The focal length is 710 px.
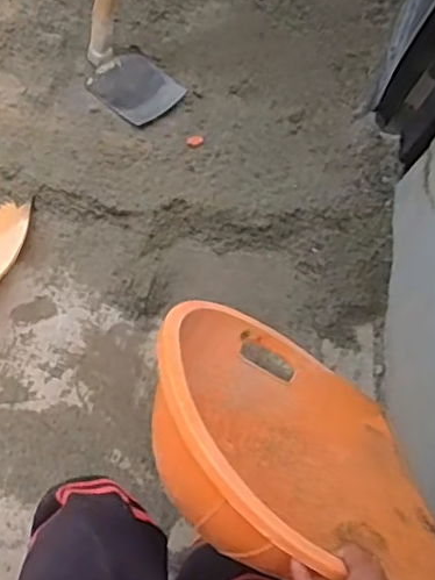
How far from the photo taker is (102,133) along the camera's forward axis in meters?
1.602

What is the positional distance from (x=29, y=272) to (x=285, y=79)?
2.362 ft

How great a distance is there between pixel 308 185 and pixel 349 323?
1.016ft

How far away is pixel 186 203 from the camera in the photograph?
1.460 metres

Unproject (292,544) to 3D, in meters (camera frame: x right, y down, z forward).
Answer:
(0.056, 0.196, 0.557)

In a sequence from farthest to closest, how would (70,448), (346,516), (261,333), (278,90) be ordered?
(278,90), (70,448), (261,333), (346,516)

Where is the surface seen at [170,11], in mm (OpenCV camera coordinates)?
(-112, -645, 1622)

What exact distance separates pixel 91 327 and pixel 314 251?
0.474m

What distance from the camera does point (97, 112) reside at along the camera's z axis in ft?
5.339

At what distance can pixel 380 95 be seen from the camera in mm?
1354

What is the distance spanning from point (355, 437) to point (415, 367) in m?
0.268

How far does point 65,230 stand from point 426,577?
0.999 meters

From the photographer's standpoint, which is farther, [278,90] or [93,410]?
[278,90]

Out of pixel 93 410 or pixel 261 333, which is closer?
pixel 261 333

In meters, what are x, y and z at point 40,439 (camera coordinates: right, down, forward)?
(-0.343, 0.288, 1.331)

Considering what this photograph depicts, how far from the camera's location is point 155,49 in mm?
1673

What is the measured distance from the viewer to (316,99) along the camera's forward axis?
159.2cm

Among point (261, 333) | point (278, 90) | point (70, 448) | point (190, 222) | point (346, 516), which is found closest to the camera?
point (346, 516)

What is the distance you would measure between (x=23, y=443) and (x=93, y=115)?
76.6 centimetres

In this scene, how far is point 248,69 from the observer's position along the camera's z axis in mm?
1634

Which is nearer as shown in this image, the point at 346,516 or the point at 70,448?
the point at 346,516

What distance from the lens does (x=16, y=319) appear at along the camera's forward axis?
55.46 inches

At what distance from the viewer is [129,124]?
161.9 cm
